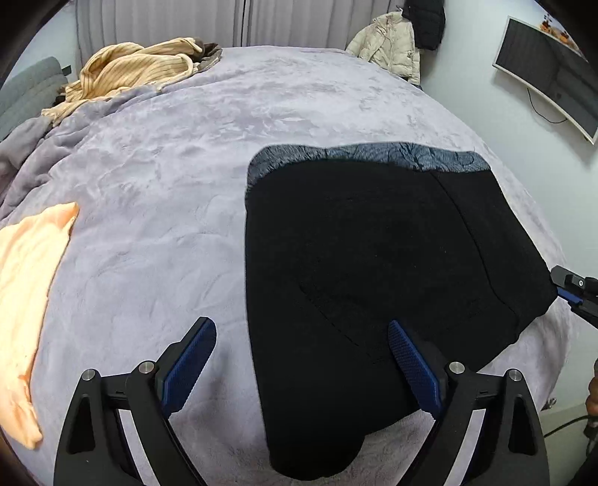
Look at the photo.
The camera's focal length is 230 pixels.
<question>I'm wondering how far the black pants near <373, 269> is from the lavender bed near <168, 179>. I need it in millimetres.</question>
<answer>236 mm</answer>
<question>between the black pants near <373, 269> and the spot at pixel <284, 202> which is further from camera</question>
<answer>The spot at pixel <284, 202></answer>
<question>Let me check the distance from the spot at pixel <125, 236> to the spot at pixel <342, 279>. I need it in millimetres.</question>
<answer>202 mm</answer>
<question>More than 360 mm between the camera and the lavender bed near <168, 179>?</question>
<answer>No</answer>
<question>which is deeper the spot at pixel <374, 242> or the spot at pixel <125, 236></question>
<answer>The spot at pixel <125, 236></answer>
